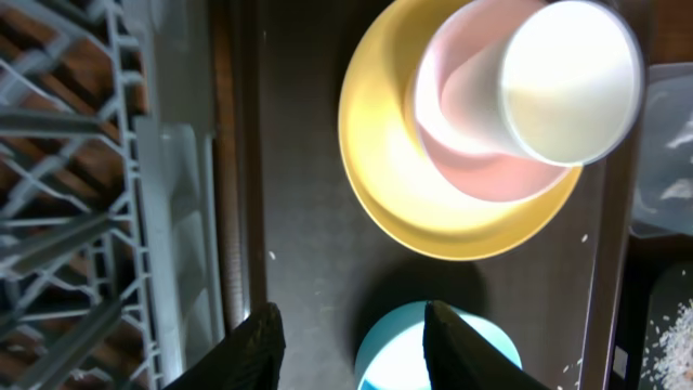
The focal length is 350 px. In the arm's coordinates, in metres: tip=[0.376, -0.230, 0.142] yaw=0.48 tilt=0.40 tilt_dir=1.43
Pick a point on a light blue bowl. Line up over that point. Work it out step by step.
Light blue bowl: pixel (379, 355)
Where the gripper would land: (295, 216)
Error right in the picture ≈ 0.049 m
Error up in the picture ≈ -0.084 m
Picture right, in the arm's axes = (cos(yaw), sin(yaw)) = (cos(0.48), sin(0.48)) = (0.887, 0.462)
Picture up, in the arm's axes = (-sin(yaw), cos(yaw)) = (-0.462, 0.887)
Move = error right * picture right + error up * picture up = 0.049 * (0.887, 0.462) + (-0.084) * (-0.462, 0.887) = (0.082, -0.052) m
Goal = tip + move = (0.376, -0.230) + (0.082, -0.052) = (0.458, -0.282) m
Length of the move = sqrt(0.082^2 + (-0.052)^2) = 0.097 m
Lined up before the move (within 0.02 m)? 0.097 >= 0.02, so no
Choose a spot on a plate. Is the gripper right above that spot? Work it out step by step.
Plate: pixel (453, 226)
Where the gripper would land: (295, 216)
Error right in the picture ≈ 0.113 m
Error up in the picture ≈ -0.010 m
Picture right, in the arm's axes = (cos(yaw), sin(yaw)) = (cos(0.48), sin(0.48)) = (0.887, 0.462)
Picture up, in the arm's axes = (-sin(yaw), cos(yaw)) = (-0.462, 0.887)
Move = error right * picture right + error up * picture up = 0.113 * (0.887, 0.462) + (-0.010) * (-0.462, 0.887) = (0.105, 0.043) m
Goal = tip + move = (0.376, -0.230) + (0.105, 0.043) = (0.481, -0.187) m
Length of the move = sqrt(0.105^2 + 0.043^2) = 0.113 m
Lined up (within 0.02 m)? 0.113 >= 0.02, so no
